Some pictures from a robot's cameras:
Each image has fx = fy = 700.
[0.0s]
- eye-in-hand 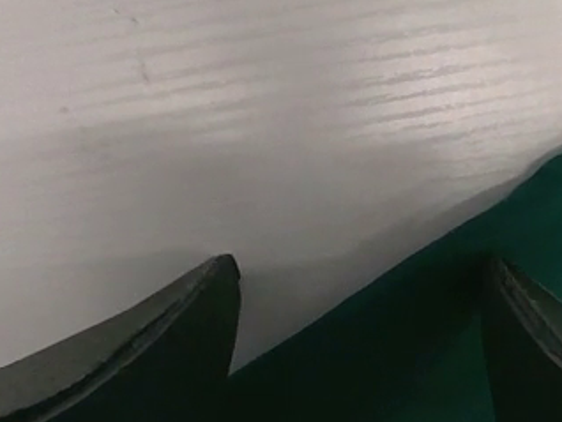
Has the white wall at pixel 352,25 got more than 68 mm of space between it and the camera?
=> Yep
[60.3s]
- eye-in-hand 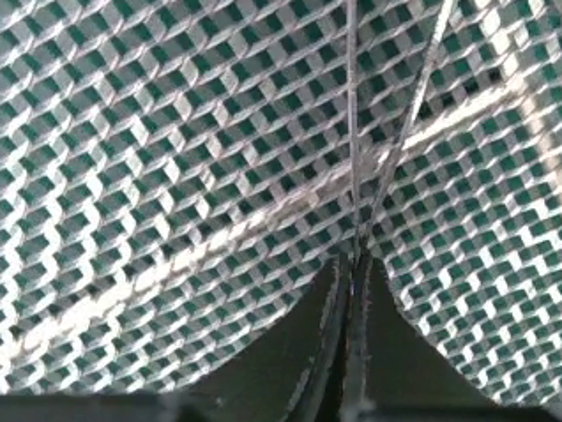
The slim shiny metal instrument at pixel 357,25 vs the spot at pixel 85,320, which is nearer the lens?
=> The slim shiny metal instrument at pixel 357,25
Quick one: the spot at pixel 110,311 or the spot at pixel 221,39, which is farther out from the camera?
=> The spot at pixel 110,311
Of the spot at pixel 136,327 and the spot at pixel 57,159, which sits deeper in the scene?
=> The spot at pixel 136,327
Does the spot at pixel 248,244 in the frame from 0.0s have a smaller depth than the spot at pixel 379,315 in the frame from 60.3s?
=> Nope
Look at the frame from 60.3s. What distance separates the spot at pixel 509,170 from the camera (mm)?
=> ~144 mm
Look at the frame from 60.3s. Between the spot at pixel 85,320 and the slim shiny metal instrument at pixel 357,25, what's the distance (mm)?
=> ~87 mm
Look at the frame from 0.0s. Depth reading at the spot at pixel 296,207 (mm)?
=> ~155 mm
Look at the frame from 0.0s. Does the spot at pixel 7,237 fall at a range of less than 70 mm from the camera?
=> Nope
